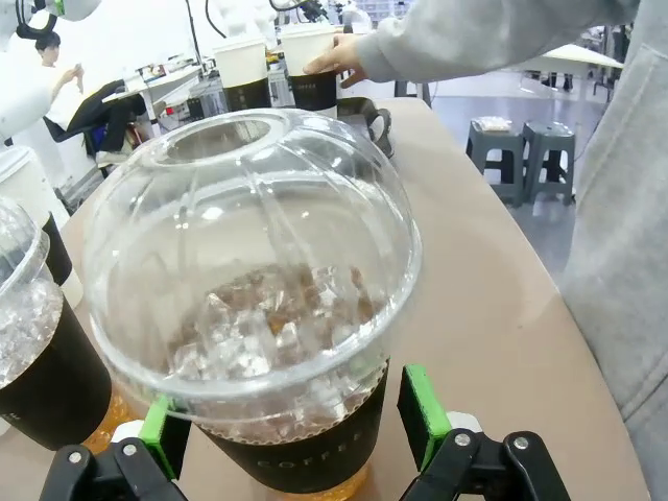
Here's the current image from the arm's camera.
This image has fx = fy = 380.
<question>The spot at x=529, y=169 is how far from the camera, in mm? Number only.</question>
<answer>1850</answer>
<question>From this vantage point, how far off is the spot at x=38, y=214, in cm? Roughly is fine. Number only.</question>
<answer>26</answer>
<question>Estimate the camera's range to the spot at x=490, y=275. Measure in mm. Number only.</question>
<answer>287</answer>
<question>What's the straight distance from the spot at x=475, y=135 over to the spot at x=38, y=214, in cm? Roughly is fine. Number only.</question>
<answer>192</answer>
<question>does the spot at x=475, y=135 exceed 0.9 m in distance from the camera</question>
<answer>Yes.</answer>
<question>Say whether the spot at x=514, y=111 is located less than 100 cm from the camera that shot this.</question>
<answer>No.</answer>
